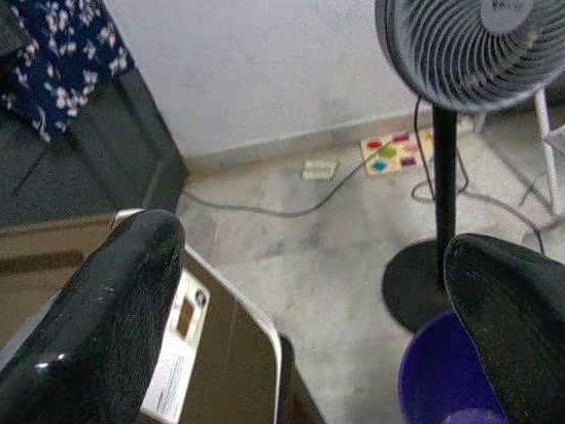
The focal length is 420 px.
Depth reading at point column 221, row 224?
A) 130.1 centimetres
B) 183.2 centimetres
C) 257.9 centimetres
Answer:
A)
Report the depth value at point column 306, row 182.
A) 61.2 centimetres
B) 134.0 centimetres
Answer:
B)
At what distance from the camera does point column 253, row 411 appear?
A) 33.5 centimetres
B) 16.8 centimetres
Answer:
A)
